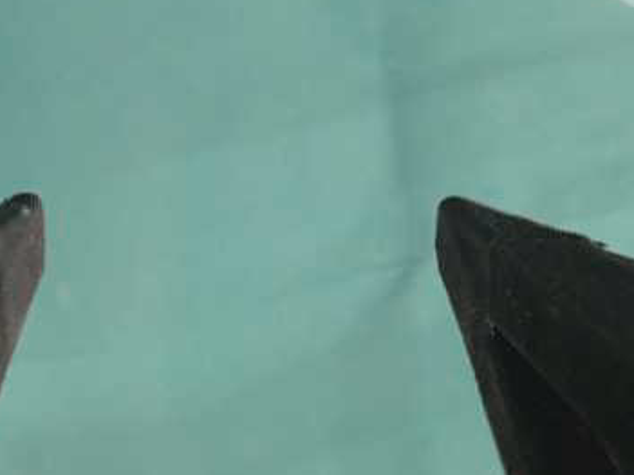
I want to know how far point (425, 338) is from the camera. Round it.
49 cm.
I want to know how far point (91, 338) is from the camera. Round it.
45 cm.
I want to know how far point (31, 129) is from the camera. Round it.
40 cm.
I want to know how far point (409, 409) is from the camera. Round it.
50 cm.
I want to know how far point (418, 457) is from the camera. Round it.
52 cm.
